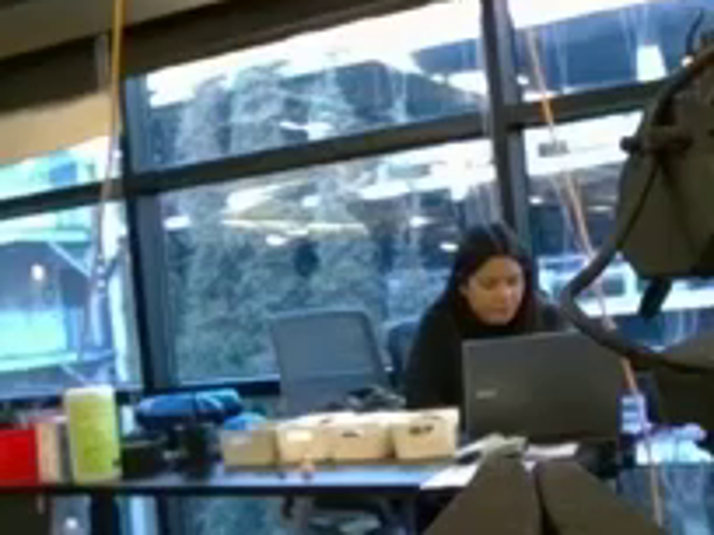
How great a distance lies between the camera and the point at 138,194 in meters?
4.32

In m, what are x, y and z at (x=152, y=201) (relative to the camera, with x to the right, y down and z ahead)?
(-0.755, -0.242, 4.299)

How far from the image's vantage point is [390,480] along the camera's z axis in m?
2.19

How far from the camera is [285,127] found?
13.260ft

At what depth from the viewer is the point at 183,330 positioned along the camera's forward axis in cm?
424.9

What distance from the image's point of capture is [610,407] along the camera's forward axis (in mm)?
2422

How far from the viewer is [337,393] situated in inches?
131.11

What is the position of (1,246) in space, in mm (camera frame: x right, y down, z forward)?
(-1411, -77, 4630)

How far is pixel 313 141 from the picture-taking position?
3.99 metres

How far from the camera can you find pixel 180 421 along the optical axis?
2766mm

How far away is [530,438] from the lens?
2.44m
